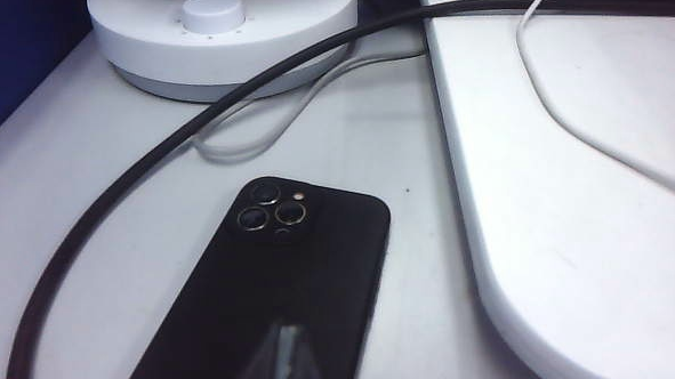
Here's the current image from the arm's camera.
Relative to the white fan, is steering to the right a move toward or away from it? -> Away from
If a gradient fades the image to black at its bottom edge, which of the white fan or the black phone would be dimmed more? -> The black phone
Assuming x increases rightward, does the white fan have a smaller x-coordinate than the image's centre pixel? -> Yes
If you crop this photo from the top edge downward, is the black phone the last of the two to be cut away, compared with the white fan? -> Yes
